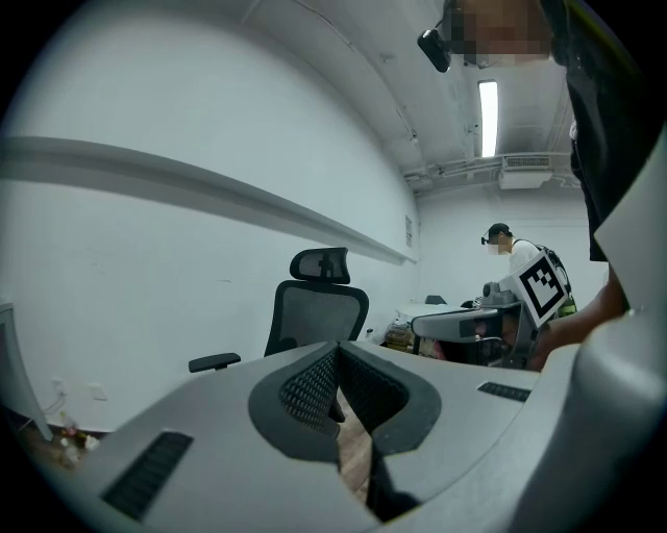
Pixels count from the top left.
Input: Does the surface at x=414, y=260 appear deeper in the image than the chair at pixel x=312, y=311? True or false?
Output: True.
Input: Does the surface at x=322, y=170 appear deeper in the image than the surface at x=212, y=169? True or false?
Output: True.
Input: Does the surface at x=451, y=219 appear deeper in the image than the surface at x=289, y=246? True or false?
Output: True.
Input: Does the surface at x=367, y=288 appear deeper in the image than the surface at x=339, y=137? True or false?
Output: True.
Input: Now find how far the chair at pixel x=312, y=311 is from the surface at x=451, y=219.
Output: About 3.207 m.
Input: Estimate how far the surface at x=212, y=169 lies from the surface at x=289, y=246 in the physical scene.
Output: About 0.620 m.
